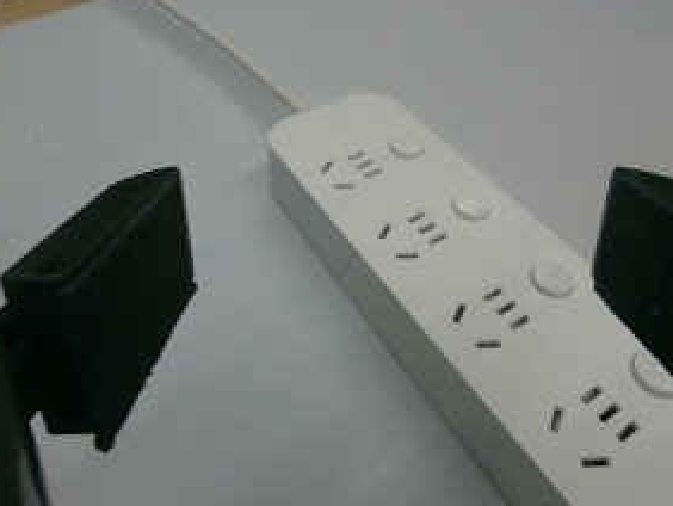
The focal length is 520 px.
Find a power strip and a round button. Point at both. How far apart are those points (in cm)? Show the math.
Power strip: pixel (583, 430), depth ≈ 14.1 cm
Round button: pixel (552, 280), depth ≈ 17.3 cm
Gap across the image ≈ 3.8 cm
Depth gap = 17.3 - 14.1 = 3.2 cm
Straight-line distance = sqrt(gap across the image^2 + depth gap^2) = sqrt(3.8^2 + 3.2^2) = 5.0 cm
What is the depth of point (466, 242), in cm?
18.8
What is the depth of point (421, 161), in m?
0.218
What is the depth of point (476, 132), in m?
0.284
